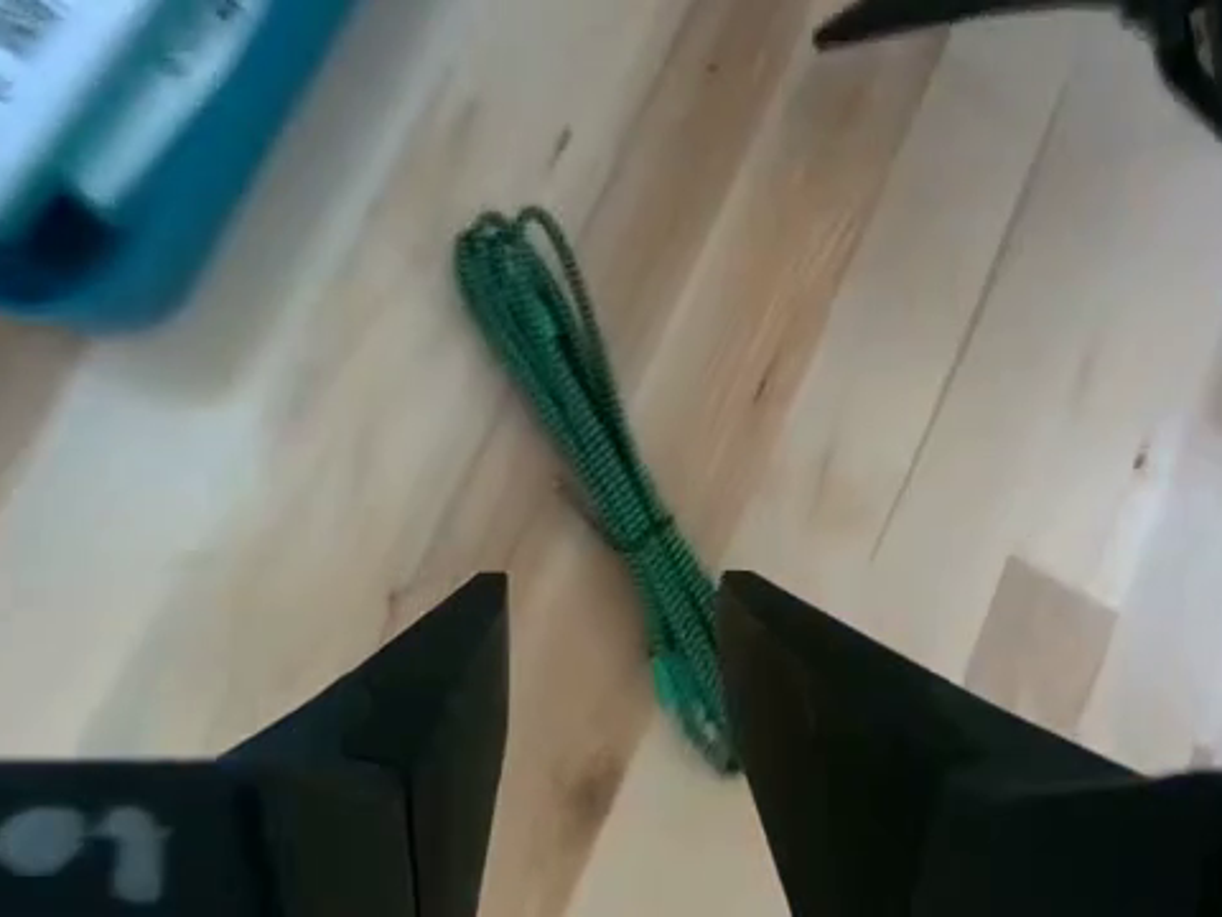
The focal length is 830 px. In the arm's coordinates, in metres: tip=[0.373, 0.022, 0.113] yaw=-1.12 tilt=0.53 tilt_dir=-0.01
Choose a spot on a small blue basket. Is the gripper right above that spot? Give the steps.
Small blue basket: at (92, 278)
Spot straight below the gripper: (480, 588)
Gap right in the image: about -0.081 m
Gap up in the image: about 0.058 m
Image right, in the arm's axes = (cos(yaw), sin(yaw)) = (cos(-1.12), sin(-1.12)) = (0.436, -0.900)
Image up, in the arm's axes = (-sin(yaw), cos(yaw)) = (0.900, 0.436)
Move = gap right * image right + gap up * image up = -0.081 * (0.436, -0.900) + 0.058 * (0.900, 0.436) = (0.017, 0.098) m
New position = tip + move = (0.373, 0.022) + (0.017, 0.098) = (0.390, 0.120) m
Distance to move = sqrt(0.017^2 + 0.098^2) = 0.099 m
Lined up (within 0.02 m)? 0.099 >= 0.02, so no
